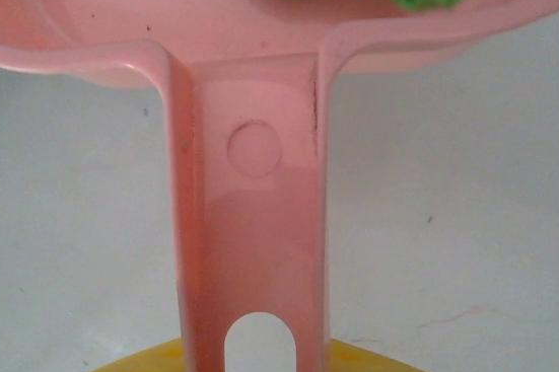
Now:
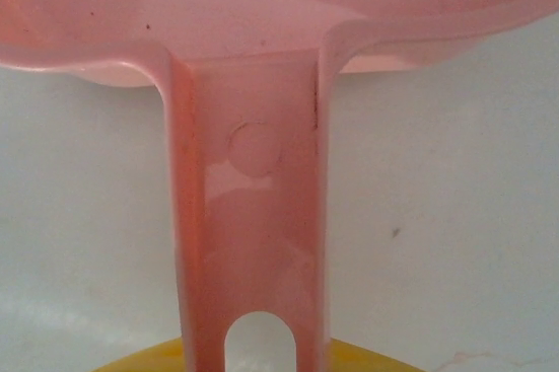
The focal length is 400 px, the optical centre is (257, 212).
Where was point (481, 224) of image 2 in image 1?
[486, 220]
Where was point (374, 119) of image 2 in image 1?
[418, 153]
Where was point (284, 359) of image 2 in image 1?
[356, 292]
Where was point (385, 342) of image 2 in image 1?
[421, 290]
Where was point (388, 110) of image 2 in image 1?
[426, 150]
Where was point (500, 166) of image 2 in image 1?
[497, 186]
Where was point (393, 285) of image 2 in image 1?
[427, 253]
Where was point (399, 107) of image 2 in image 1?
[433, 148]
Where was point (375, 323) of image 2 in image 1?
[416, 277]
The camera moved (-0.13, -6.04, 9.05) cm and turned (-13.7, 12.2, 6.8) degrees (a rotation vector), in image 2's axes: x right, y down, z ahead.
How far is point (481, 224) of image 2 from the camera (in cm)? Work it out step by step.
In image 1: (486, 220)
Lens distortion: small
Corrected for the turn = (486, 220) rotated by (13.7, -12.2, -6.8) degrees = (383, 105)
Disparity in y = 105 − 224 = -119 px
Pixels from centre = 105 − 212 = -107 px
Depth = (focal length × move down − pixels from centre × move ahead) / disparity = (400 × (-6.04) − (-107) × 9.05) / (-119) = (-2416 − (-968.35)) / (-119) = -1447.65 / (-119) = 12.2 cm
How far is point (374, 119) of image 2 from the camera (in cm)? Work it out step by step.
In image 1: (418, 153)
Lens distortion: small
Corrected for the turn = (418, 153) rotated by (13.7, -12.2, -6.8) degrees = (319, 42)
Disparity in y = 42 − 119 = -77 px
Pixels from centre = 42 − 212 = -170 px
Depth = (focal length × move down − pixels from centre × move ahead) / disparity = (400 × (-6.04) − (-170) × 9.05) / (-77) = (-2416 − (-1538.5)) / (-77) = -877.5 / (-77) = 11.4 cm
